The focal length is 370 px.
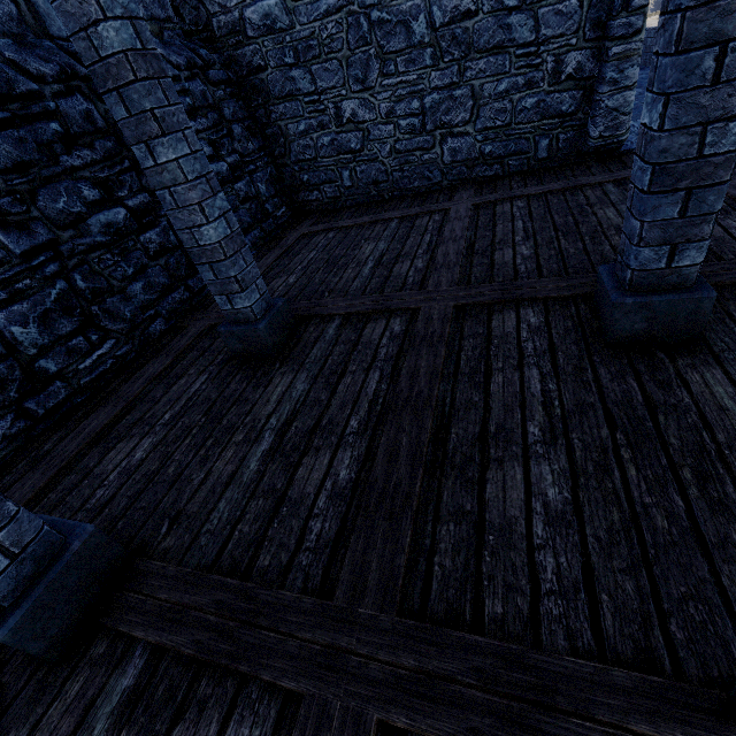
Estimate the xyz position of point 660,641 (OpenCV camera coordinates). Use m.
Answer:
(1.09, 1.02, 1.37)

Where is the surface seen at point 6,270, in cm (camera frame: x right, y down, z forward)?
(-327, -88, 333)

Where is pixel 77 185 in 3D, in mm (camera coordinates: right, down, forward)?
(-3079, -1933, 3902)

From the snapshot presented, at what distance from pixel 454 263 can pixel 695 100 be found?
2.51 m

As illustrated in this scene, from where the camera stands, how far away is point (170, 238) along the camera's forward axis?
490 cm

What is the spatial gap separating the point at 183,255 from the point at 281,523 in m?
4.33

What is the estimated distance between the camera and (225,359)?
385 centimetres

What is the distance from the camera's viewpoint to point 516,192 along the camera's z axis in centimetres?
556

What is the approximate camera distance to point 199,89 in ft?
18.4

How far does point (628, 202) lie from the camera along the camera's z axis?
2307 mm

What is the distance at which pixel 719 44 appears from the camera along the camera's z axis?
63.8 inches

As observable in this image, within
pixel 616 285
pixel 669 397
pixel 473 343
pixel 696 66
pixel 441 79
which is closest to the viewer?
pixel 696 66

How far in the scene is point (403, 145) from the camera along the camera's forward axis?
21.8 feet

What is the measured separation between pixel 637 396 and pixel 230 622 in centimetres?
257

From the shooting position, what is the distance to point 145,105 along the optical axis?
8.06 feet

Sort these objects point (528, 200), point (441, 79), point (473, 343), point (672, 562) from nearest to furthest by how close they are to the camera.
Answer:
1. point (672, 562)
2. point (473, 343)
3. point (528, 200)
4. point (441, 79)

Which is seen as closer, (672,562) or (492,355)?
(672,562)

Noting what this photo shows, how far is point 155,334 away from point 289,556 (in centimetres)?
370

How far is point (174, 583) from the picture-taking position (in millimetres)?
1992

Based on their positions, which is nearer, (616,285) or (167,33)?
(616,285)

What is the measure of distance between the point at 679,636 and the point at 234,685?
1.79m

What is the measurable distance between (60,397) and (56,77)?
11.1 feet

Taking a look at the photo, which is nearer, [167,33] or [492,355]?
[492,355]
